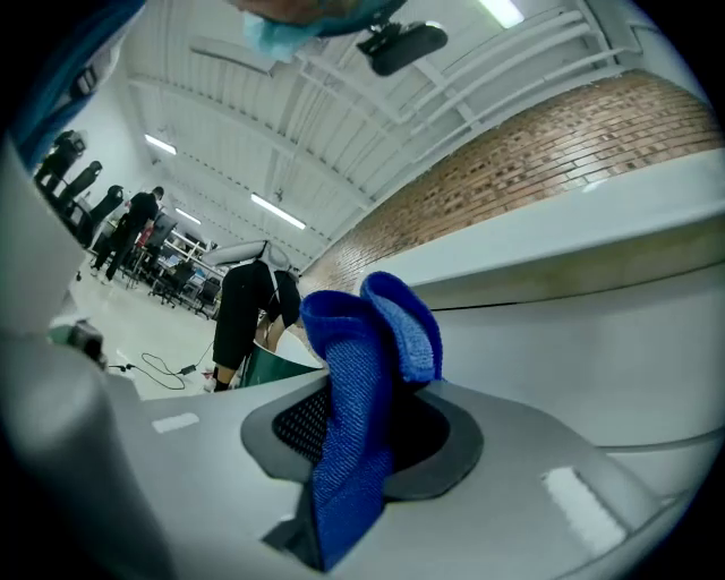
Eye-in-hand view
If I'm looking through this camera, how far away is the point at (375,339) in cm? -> 9 centimeters
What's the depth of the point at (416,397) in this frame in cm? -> 7 centimeters
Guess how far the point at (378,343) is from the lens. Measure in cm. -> 9 centimeters
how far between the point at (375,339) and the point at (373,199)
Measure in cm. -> 255 centimeters
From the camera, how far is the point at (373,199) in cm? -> 228 centimeters
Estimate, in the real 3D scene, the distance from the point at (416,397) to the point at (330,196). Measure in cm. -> 281 centimeters
